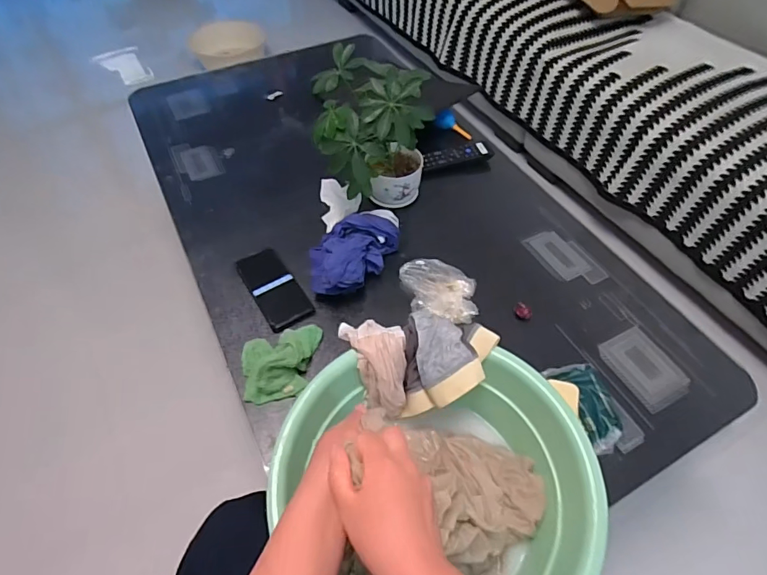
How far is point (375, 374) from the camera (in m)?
0.578
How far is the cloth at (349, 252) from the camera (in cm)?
80.7
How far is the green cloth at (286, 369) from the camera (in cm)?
70.3
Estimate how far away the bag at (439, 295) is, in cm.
78.9
